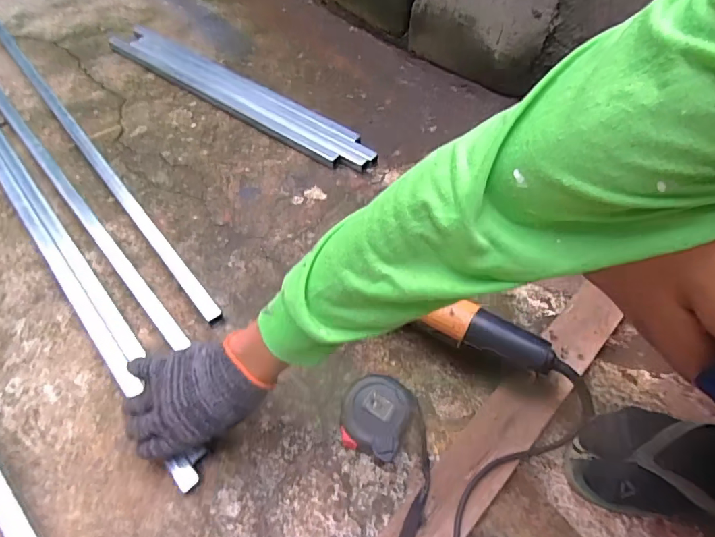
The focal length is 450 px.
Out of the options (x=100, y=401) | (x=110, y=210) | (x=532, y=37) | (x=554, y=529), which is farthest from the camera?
(x=532, y=37)

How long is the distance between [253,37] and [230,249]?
59.6 centimetres

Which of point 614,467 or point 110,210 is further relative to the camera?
point 110,210

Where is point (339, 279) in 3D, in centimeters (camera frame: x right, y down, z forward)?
(-1.3, 0.8, 33.2)

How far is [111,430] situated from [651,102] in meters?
0.557

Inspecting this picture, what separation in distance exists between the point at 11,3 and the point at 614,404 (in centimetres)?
147.7

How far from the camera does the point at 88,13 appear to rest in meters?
1.039

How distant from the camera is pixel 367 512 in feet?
1.499

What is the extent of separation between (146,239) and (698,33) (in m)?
0.646

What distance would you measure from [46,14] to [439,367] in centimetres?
115.5

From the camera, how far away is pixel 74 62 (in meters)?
0.924

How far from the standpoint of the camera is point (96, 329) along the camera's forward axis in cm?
54.6

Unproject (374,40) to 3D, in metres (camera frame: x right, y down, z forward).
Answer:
(0.038, -0.504, 1.002)

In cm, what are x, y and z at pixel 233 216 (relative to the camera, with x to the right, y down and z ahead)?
(-19.1, -8.0, 69.4)

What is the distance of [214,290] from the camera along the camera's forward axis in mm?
614

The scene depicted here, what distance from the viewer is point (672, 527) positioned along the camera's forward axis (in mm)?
454

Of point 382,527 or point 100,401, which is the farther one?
point 100,401

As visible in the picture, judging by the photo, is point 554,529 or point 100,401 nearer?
point 554,529

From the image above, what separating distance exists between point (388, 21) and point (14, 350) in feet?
2.983

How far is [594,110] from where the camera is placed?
8.45 inches

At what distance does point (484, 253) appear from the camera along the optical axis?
10.82 inches

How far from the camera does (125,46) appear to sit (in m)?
0.938

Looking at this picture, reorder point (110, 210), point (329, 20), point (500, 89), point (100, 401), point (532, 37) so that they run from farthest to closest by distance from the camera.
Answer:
point (329, 20) > point (500, 89) > point (532, 37) > point (110, 210) > point (100, 401)
